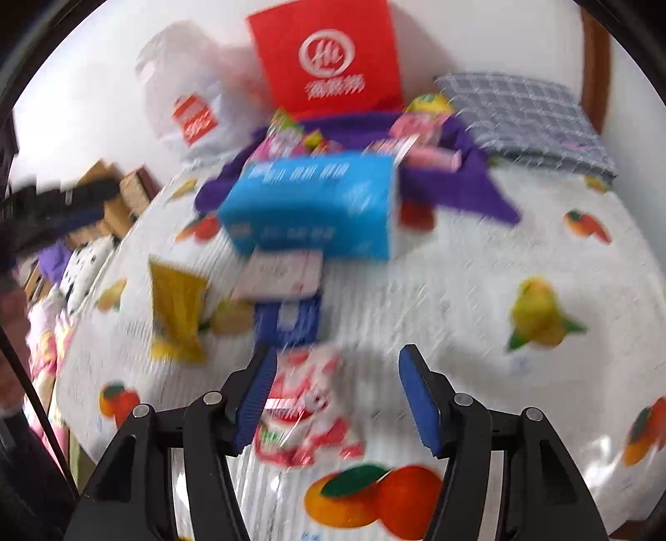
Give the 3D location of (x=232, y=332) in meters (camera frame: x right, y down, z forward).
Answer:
(-0.086, 0.040, 0.192)

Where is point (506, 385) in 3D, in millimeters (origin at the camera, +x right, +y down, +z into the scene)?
(110, 67, 131)

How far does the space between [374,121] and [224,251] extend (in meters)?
0.312

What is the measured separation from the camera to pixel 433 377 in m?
0.086

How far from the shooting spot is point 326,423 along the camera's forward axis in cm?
13.2

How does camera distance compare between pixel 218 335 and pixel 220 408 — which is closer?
pixel 220 408

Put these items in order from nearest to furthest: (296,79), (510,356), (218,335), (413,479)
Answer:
(413,479)
(510,356)
(218,335)
(296,79)

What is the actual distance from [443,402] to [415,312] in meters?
0.110

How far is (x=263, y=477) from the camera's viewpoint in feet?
0.407

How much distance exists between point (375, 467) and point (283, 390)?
0.236 feet

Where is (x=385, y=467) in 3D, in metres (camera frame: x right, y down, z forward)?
(0.027, 0.107, 0.120)

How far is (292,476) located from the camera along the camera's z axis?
0.124m

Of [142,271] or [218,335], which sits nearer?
[218,335]

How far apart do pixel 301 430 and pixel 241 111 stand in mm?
488

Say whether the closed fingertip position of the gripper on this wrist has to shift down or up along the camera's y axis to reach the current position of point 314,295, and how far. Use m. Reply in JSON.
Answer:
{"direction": "up", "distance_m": 0.028}

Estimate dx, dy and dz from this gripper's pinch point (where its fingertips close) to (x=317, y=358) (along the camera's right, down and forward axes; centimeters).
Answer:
(-1.4, 0.9, 2.2)

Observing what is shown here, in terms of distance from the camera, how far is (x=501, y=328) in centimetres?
15.6

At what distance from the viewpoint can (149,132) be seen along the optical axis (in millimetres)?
507

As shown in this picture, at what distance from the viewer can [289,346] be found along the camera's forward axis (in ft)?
0.524

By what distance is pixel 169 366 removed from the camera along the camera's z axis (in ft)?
0.599

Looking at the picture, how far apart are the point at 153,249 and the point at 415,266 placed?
347mm

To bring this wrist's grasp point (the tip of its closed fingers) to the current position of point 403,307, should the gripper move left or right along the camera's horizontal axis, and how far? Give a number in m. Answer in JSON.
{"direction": "right", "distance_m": 0.046}

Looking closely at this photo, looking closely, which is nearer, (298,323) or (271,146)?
(298,323)

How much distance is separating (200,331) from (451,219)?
255 mm

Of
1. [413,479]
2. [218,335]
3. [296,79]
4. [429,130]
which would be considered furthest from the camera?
[296,79]

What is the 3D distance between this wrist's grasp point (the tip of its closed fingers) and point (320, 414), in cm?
4.0

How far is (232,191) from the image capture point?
0.221m
